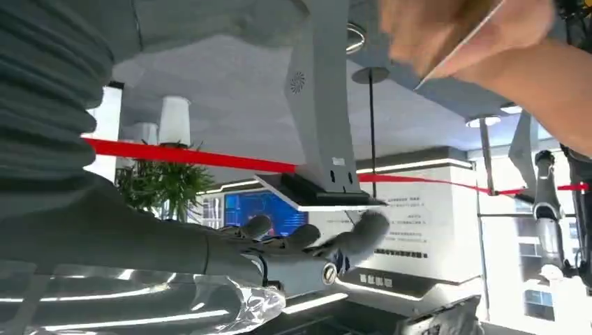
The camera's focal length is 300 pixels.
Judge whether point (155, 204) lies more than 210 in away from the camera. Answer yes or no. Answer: no
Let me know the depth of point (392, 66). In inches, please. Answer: I'd say 93.0 in.
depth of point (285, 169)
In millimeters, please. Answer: Somewhere near 1361 mm.
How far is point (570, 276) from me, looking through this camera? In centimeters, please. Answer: About 142.2 cm from the camera.
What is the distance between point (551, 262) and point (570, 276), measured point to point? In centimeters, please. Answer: Estimated: 8.9 cm.
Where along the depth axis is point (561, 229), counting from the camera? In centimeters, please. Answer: 145.8 cm.
